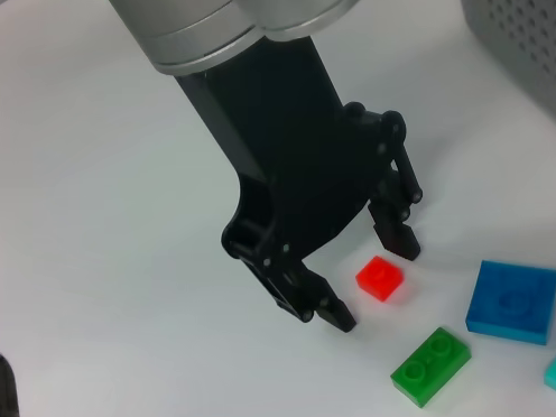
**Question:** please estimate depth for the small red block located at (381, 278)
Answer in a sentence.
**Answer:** The camera is separated from the small red block located at (381, 278) by 32.1 centimetres.

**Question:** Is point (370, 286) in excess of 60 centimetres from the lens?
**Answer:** no

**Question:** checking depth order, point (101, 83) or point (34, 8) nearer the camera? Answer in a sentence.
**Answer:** Of point (101, 83) and point (34, 8), the shallower in depth is point (101, 83).

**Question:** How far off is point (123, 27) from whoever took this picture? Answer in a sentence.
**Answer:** The depth of point (123, 27) is 55.7 centimetres.

